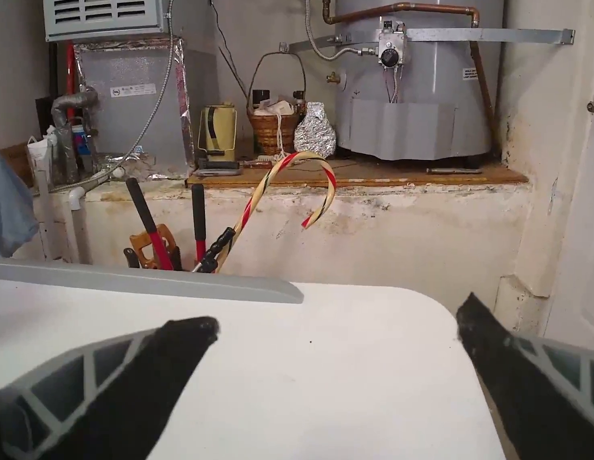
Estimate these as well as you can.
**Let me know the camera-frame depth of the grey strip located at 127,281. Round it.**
1 ft

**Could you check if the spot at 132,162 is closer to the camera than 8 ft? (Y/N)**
Y

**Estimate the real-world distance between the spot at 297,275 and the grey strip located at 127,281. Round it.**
3 ft

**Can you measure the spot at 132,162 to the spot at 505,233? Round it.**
4 ft

